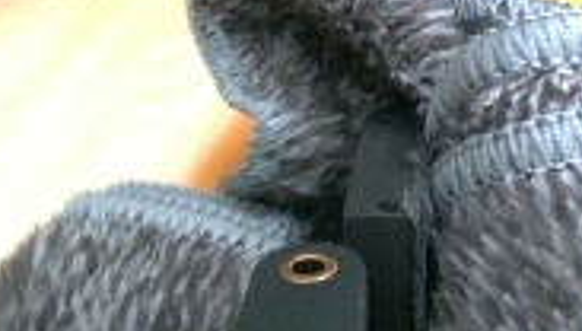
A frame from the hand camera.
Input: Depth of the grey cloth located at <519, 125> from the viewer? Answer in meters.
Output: 0.077 m
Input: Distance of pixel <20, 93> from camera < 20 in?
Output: yep
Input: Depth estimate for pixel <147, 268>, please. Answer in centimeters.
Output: 9.4 cm
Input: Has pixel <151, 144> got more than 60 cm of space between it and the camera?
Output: nope
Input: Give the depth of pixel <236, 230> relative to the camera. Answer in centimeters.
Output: 9.5 cm
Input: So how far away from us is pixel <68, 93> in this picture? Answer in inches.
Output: 10.1 in
